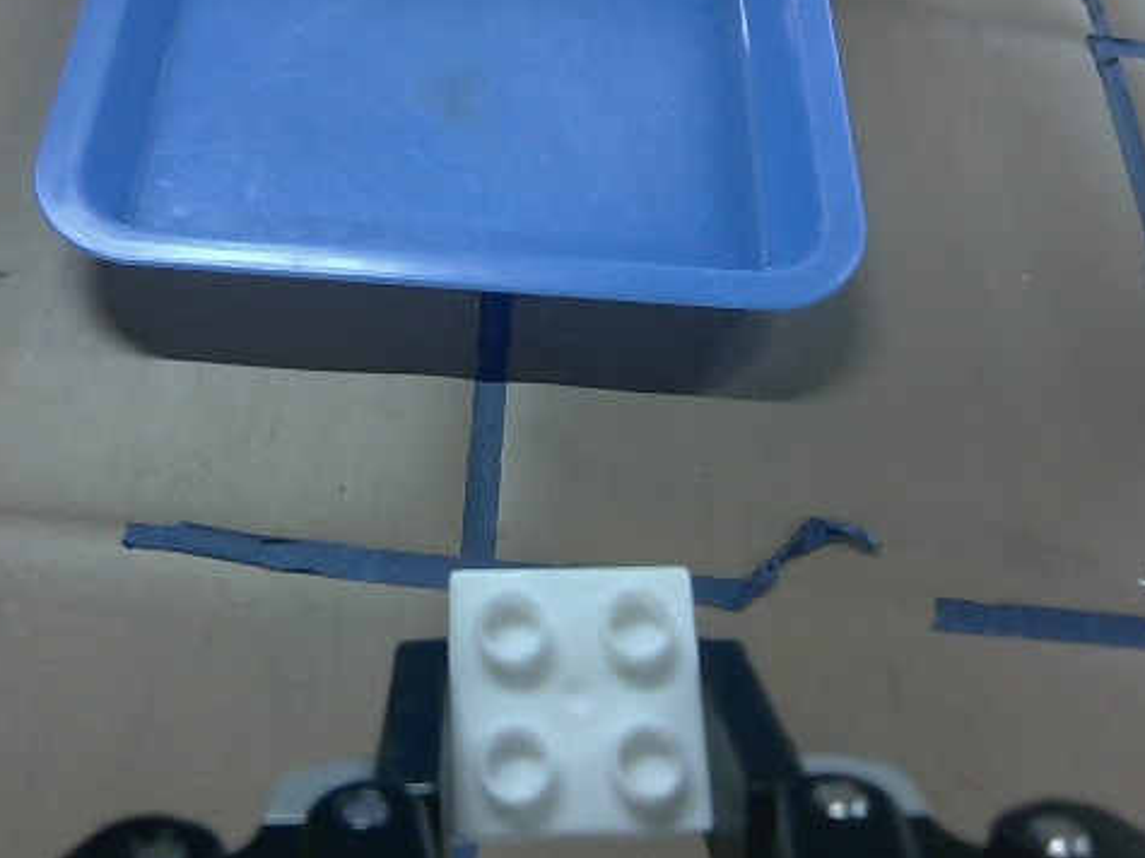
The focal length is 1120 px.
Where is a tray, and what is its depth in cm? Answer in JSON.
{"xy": [459, 8], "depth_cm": 43.8}
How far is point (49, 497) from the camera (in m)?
0.33
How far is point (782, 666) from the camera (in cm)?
31.6
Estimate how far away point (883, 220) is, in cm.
40.2
